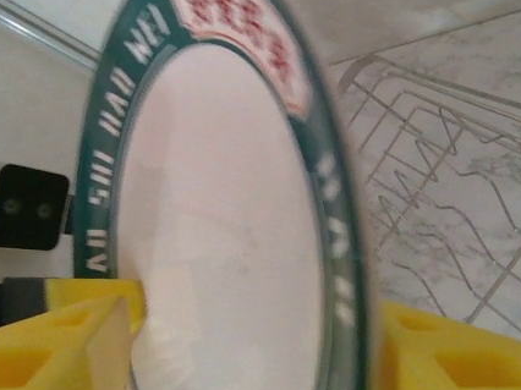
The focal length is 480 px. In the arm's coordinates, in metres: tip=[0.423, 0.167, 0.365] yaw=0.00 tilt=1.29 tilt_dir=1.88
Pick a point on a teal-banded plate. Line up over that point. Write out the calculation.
Teal-banded plate: pixel (218, 198)
Where the gripper would land: (299, 341)
Offset right in the picture ~ -0.021 m
Offset up in the picture ~ 0.043 m
Picture right, in the arm's axes = (cos(yaw), sin(yaw)) = (cos(0.00), sin(0.00)) = (1.000, 0.000)
Picture up, in the arm's axes = (-sin(yaw), cos(yaw)) = (0.000, 1.000)
Move = offset right * picture right + offset up * picture up = -0.021 * (1.000, 0.000) + 0.043 * (0.000, 1.000) = (-0.021, 0.043) m
Goal = tip + move = (0.423, 0.167) + (-0.021, 0.043) = (0.402, 0.210) m
Distance to move = sqrt((-0.021)**2 + 0.043**2) = 0.048 m
Lined up to begin with (within 0.02 m)? 0.048 >= 0.02, so no
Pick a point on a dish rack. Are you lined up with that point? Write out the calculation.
Dish rack: pixel (500, 198)
Where the gripper would land: (299, 341)
Offset right in the picture ~ -0.031 m (measured parallel to the ground, though from here the point appears right of the landing spot)
Offset up in the picture ~ 0.202 m
Picture right, in the arm's axes = (cos(yaw), sin(yaw)) = (cos(0.00), sin(0.00)) = (1.000, 0.000)
Picture up, in the arm's axes = (-sin(yaw), cos(yaw)) = (0.000, 1.000)
Move = offset right * picture right + offset up * picture up = -0.031 * (1.000, 0.000) + 0.202 * (0.000, 1.000) = (-0.031, 0.202) m
Goal = tip + move = (0.423, 0.167) + (-0.031, 0.202) = (0.392, 0.369) m
Distance to move = sqrt((-0.031)**2 + 0.202**2) = 0.204 m
Lined up (within 0.02 m)? 0.204 >= 0.02, so no
